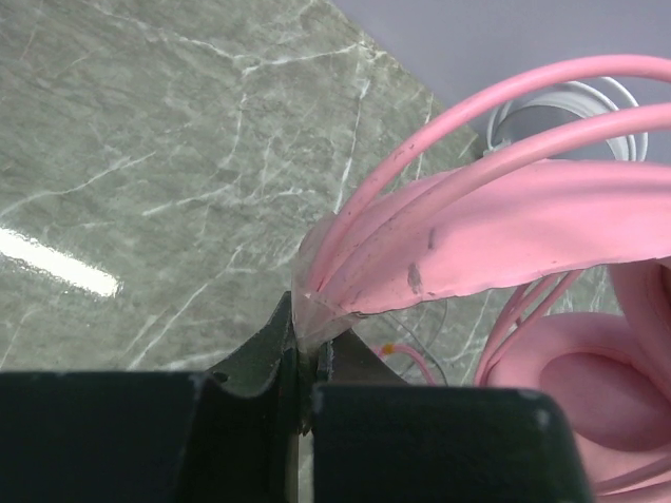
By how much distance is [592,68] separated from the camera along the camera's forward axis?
0.10 meters

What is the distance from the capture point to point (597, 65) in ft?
0.33

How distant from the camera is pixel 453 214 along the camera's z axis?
0.338 ft

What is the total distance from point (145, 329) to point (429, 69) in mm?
453

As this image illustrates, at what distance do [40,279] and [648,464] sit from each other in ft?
1.24

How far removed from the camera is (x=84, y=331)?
1.011ft

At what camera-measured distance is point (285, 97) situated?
43.5 centimetres

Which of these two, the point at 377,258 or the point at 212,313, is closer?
the point at 377,258

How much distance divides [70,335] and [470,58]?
0.51 metres

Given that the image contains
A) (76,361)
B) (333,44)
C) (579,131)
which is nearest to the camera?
(579,131)

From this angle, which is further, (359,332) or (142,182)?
(359,332)

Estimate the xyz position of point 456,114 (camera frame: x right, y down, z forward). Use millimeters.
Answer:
(30, -34, 102)

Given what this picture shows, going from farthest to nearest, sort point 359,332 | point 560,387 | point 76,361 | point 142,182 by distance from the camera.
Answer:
point 359,332
point 142,182
point 76,361
point 560,387

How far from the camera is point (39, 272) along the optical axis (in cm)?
30.0

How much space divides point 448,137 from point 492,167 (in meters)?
0.51

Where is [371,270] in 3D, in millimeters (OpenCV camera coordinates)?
(9, 5, 101)

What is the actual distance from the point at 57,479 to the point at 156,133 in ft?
1.24

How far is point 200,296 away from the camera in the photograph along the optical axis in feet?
1.17

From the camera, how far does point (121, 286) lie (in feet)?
1.07

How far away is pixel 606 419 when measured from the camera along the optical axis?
7.34 inches

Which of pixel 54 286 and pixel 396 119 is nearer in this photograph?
pixel 54 286

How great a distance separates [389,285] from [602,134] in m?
0.05

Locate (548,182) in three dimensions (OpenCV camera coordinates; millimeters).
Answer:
(54, -17, 104)
